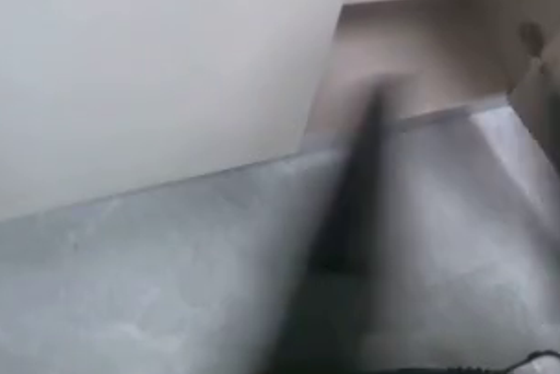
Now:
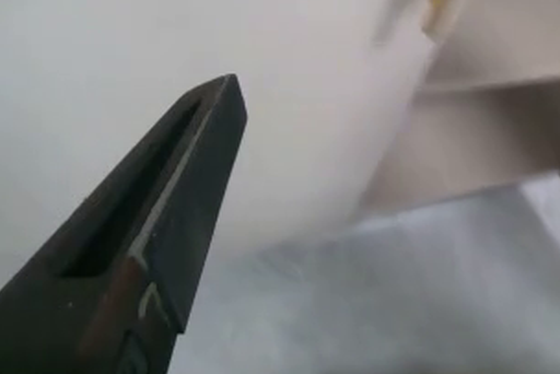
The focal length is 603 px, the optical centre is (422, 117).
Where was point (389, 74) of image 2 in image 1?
out of view
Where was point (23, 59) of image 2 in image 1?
out of view
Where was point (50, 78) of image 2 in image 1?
out of view
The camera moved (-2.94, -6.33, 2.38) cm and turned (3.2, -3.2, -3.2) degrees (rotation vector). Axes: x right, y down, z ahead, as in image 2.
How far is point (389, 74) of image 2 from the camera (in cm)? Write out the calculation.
Match in image 1: out of view, so can't triangulate
Depth by eye ≈ 51.6 cm
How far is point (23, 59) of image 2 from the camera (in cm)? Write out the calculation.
Match in image 1: out of view, so can't triangulate
Depth by eye ≈ 35.4 cm
